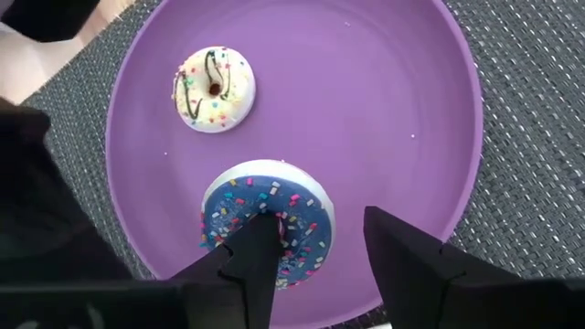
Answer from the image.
Horizontal side of the white-iced donut at pixel (214, 83) where the fingertips appear: right
The vertical direction in the image that takes the gripper away from the white-iced donut at pixel (214, 83) is down.
The small blue sprinkled donut at pixel (265, 186) sits, compared with the purple plate at pixel (366, 113), to the left in the photo.
The way the small blue sprinkled donut at pixel (265, 186) must go, vertically in the frame, to land at the purple plate at pixel (366, 113) is up.
the depth move for the small blue sprinkled donut at pixel (265, 186) to reach the white-iced donut at pixel (214, 83), relative to the camera, is farther
depth from camera, the purple plate at pixel (366, 113) vs the small blue sprinkled donut at pixel (265, 186): farther
